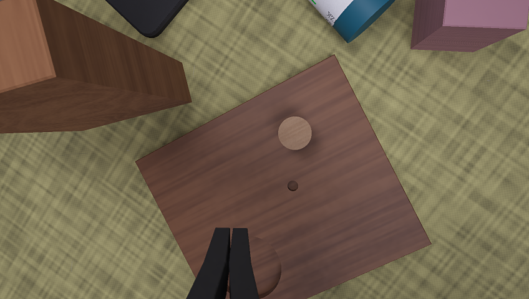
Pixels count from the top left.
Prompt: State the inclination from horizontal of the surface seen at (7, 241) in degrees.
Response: about 0 degrees

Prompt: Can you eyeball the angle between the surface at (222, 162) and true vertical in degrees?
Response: about 90 degrees

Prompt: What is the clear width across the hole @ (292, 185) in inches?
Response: about 0.3 in

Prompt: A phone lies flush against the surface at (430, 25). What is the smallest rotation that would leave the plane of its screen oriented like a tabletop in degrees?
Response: about 90 degrees

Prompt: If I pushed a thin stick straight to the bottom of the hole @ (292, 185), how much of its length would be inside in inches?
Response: about 0.2 in

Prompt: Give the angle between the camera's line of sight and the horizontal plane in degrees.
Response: about 82 degrees

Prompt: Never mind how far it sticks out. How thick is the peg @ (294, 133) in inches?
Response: about 0.9 in

